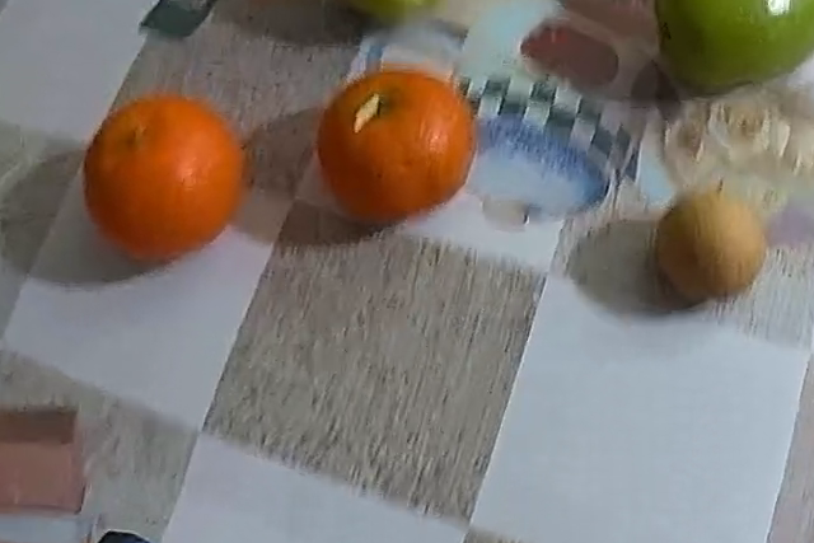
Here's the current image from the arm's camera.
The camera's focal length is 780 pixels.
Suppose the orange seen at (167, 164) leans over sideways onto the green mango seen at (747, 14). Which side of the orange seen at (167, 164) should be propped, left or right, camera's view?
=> right
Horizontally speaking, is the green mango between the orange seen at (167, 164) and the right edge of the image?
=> yes
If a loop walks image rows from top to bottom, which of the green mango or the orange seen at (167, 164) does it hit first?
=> the green mango
